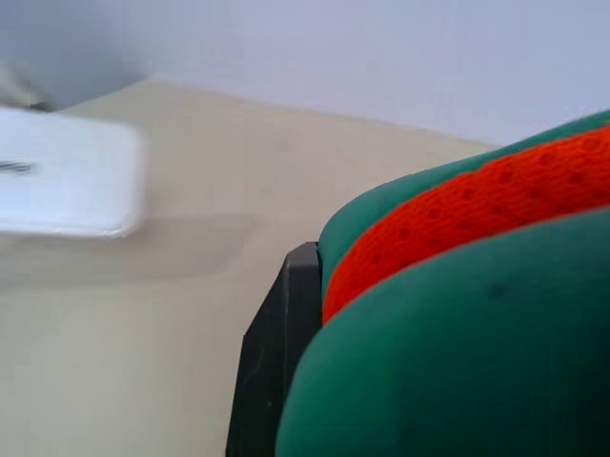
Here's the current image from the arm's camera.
Along the camera's viewing axis, point (x=593, y=118) is 7.8 cm out.
distance from point (x=576, y=264) to point (x=285, y=281) is roughly 5.1 cm
Of point (x=576, y=264) and point (x=307, y=279), the camera is farther from point (x=307, y=279).
Between point (x=307, y=279) and point (x=550, y=161), the distance is 5.0 cm.
The depth of point (x=285, y=281) is 8.0 cm.
